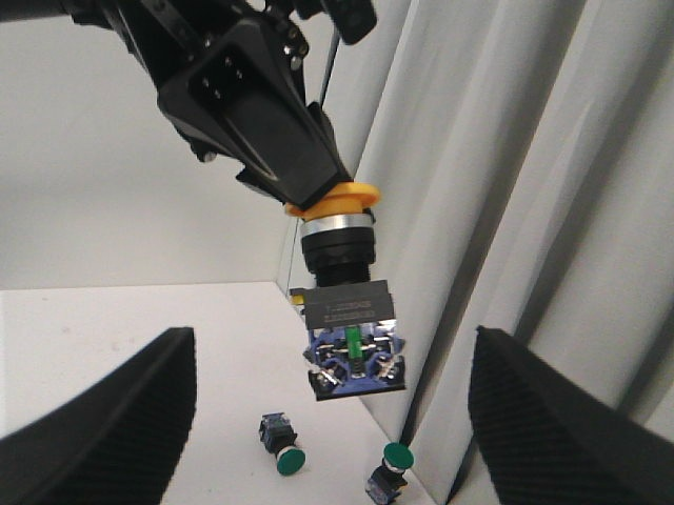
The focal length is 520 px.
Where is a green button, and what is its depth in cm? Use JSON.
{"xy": [398, 457], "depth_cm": 65.1}
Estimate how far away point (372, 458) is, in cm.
73.2
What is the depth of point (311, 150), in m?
0.19
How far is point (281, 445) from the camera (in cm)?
68.0
